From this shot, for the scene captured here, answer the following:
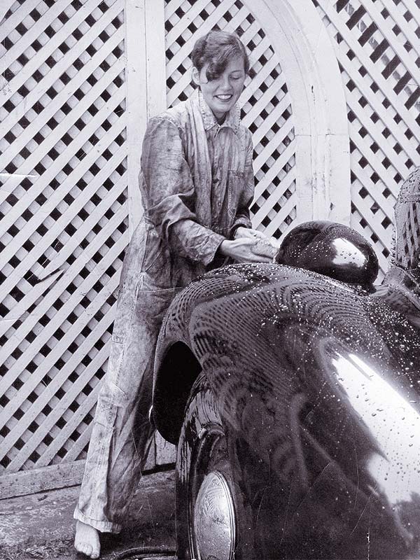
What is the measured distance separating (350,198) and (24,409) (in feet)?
6.59

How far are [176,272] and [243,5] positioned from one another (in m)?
1.59

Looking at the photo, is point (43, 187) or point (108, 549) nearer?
point (108, 549)

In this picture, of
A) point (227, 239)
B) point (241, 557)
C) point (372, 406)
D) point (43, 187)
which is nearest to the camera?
point (372, 406)

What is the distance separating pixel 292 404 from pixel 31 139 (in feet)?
7.06

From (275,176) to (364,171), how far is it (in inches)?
21.7

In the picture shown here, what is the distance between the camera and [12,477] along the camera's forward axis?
2912 millimetres

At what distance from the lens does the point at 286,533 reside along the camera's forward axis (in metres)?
1.12

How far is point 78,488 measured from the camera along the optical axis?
9.82ft

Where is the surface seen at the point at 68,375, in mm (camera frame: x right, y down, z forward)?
(-664, 448, 3025)

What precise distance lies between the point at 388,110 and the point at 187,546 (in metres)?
2.76

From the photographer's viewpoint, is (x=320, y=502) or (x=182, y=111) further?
(x=182, y=111)

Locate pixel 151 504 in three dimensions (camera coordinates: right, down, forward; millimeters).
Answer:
(-253, 969, 2789)

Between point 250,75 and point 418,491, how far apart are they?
8.79ft

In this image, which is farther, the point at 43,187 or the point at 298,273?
the point at 43,187

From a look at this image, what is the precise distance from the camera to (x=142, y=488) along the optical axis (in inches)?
116

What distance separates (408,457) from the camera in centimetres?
100

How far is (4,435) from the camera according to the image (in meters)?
3.05

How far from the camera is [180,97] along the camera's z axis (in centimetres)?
317

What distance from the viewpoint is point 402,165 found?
3645 millimetres

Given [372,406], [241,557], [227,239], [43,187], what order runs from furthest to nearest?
[43,187]
[227,239]
[241,557]
[372,406]

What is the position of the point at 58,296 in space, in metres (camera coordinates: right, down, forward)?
(-0.70, 0.08, 2.96)

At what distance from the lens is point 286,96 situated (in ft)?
11.1
